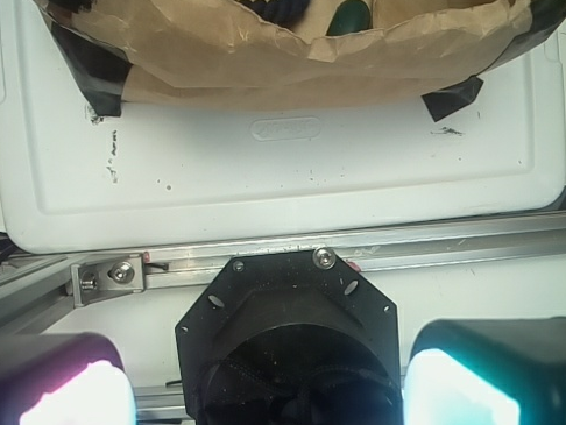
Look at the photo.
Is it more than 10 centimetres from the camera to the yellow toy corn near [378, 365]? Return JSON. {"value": null}
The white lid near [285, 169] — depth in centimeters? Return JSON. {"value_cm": 29.4}
